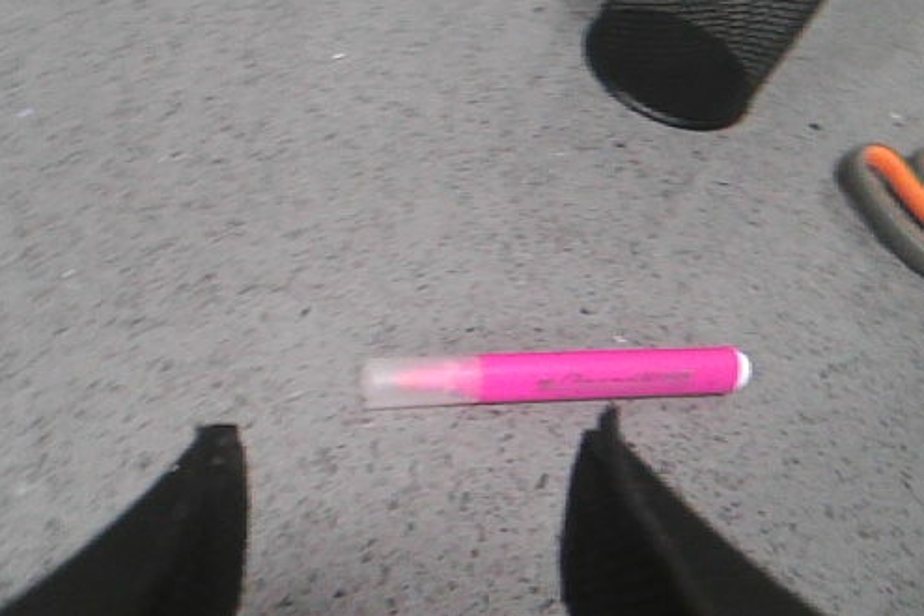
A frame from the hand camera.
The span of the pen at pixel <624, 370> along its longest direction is 0.13m.
